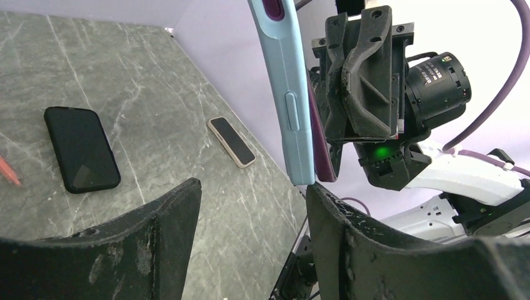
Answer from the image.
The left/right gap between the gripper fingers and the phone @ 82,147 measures 11 in left.
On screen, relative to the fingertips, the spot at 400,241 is lower.
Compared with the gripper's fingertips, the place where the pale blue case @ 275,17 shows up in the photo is higher.
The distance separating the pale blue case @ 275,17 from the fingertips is 4 in.
